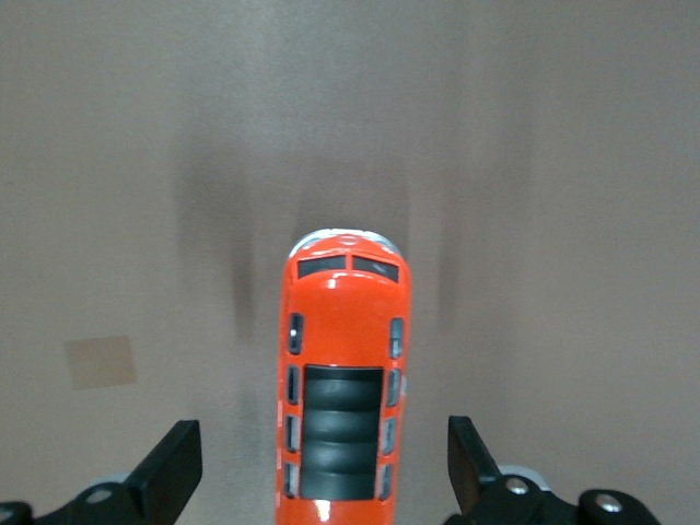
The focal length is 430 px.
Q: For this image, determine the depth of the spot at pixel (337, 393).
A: Around 145 mm.
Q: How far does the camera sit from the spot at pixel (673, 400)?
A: Around 201 mm.
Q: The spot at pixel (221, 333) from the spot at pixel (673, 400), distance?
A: Around 214 mm.
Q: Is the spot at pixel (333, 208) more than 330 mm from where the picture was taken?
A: No.
